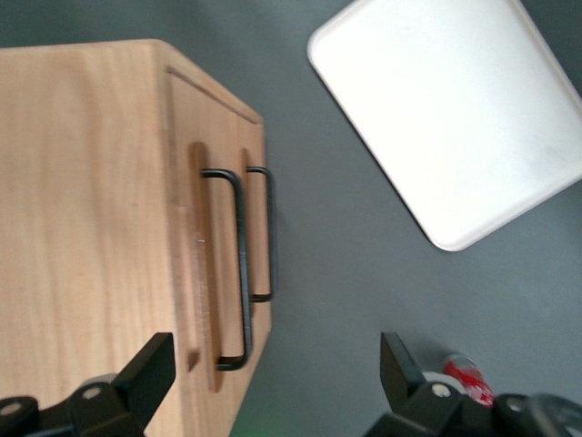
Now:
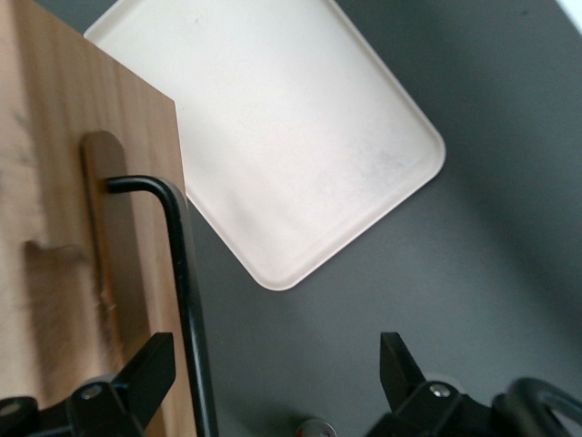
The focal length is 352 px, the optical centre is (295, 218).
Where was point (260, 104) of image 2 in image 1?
[452, 101]
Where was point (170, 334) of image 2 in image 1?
on the gripper
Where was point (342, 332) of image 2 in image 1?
[493, 288]
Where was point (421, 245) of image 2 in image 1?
[569, 223]
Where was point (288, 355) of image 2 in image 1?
[446, 302]
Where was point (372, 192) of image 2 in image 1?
[534, 178]
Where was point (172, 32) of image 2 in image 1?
[386, 36]
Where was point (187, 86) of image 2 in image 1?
[393, 81]
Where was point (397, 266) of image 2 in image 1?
[546, 239]
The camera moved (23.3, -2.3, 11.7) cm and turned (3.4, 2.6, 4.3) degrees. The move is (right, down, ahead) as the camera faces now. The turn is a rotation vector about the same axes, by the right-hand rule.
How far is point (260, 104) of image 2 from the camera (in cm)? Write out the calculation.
Match in image 1: (452, 101)
Lens distortion: small
Without the rotation = (452, 101) rotated by (-3.4, -2.6, -4.3) degrees = (423, 115)
Disparity in x = 423 - 260 = 163 px
Pixels from centre = 423 - 295 = 128 px
Depth = (focal length * move right - pixels from centre * move ahead) / disparity = (352 * 23.3 - 128 * 11.7) / 163 = (8201.6 - 1497.6) / 163 = 6704 / 163 = 41.1 cm
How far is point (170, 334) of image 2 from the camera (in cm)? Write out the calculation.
Match in image 1: it moves with the camera, so can't triangulate
Depth by eye: about 13.7 cm
